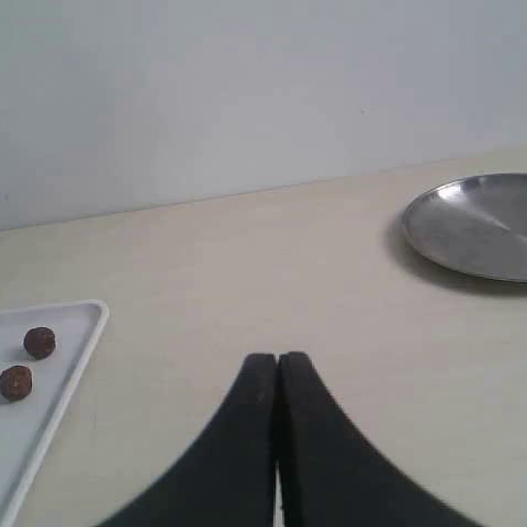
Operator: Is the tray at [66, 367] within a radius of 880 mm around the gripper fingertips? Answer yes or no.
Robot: Yes
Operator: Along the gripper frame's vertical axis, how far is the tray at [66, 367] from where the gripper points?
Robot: Down 171 mm
